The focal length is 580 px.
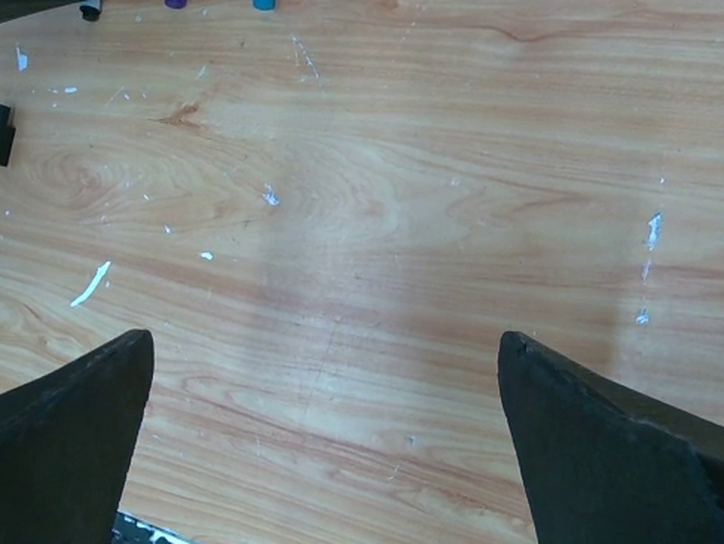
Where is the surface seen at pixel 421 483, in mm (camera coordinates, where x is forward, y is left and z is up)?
(243, -25, -88)

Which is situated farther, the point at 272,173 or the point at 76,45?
the point at 76,45

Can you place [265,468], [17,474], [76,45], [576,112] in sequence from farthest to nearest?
[76,45] → [265,468] → [576,112] → [17,474]

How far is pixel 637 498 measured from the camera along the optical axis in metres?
0.087

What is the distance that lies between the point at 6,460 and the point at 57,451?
0.050ft

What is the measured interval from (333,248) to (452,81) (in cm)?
8.7

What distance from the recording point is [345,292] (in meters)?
0.254

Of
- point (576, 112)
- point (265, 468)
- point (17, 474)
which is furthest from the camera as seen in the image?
point (265, 468)

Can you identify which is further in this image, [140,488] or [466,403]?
[140,488]

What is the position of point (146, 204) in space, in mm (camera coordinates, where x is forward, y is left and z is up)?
(285, 109, 34)

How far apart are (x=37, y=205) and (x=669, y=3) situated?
0.312 metres

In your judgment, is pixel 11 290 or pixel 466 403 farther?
pixel 11 290

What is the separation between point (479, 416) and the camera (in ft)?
0.777

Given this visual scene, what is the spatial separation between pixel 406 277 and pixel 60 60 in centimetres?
22.5

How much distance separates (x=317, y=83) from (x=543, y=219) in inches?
4.54

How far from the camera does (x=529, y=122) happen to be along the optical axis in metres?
0.233

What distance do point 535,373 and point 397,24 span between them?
0.179 meters

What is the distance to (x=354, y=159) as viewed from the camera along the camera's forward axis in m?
0.254

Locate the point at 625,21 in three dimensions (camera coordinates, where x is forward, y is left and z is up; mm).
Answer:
(224, -100, 96)

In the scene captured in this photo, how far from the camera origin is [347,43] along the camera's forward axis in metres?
0.256

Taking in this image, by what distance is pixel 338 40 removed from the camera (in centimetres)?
25.7

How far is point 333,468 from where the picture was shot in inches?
10.01

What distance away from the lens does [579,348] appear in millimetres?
227
